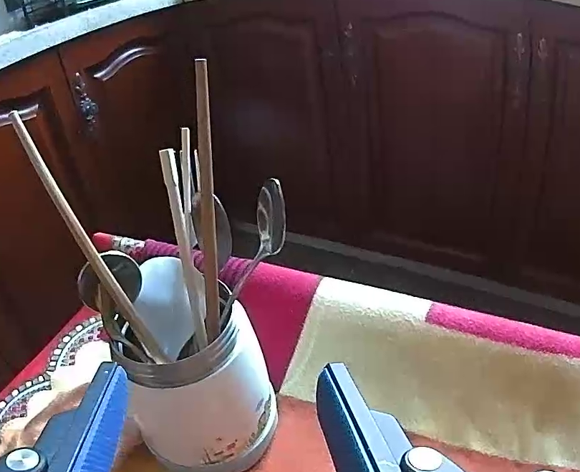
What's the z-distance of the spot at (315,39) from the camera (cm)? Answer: 91.5 cm
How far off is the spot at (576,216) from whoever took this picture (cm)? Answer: 82.9 cm
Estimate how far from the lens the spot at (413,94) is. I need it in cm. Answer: 88.7 cm
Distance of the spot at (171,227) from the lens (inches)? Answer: 45.2 in
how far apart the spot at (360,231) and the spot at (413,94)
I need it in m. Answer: 0.404 m
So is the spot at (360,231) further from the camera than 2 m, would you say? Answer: nope
